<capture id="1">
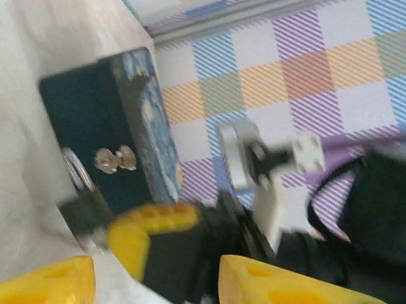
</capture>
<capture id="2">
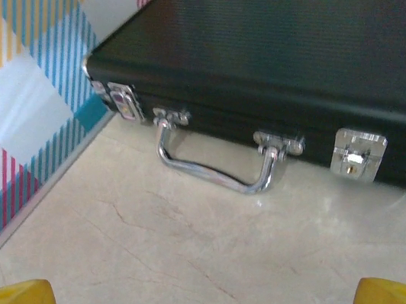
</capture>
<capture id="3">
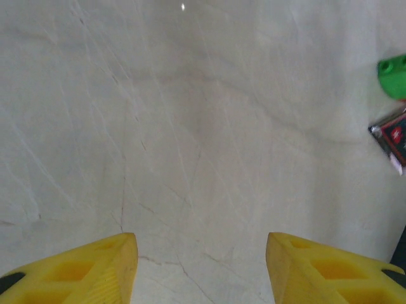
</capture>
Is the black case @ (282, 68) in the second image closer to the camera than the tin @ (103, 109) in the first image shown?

yes

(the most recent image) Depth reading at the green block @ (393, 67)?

21.0 centimetres

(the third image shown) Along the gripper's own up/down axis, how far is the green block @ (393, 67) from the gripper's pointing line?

4.6 centimetres up

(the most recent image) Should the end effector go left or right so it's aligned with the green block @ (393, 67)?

right

